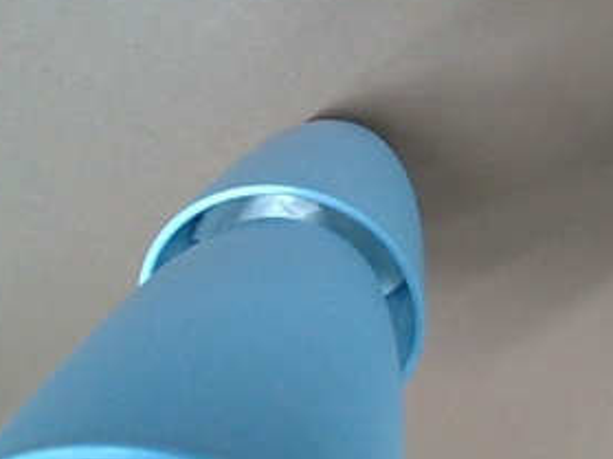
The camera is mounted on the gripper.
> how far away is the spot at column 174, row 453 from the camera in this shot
115 mm
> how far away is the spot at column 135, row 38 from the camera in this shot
322 mm
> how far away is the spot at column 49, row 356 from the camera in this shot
385 mm
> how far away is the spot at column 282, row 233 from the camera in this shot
196 mm
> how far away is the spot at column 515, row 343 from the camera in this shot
344 mm
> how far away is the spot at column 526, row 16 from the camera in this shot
292 mm
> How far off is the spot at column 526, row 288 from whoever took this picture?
333 mm
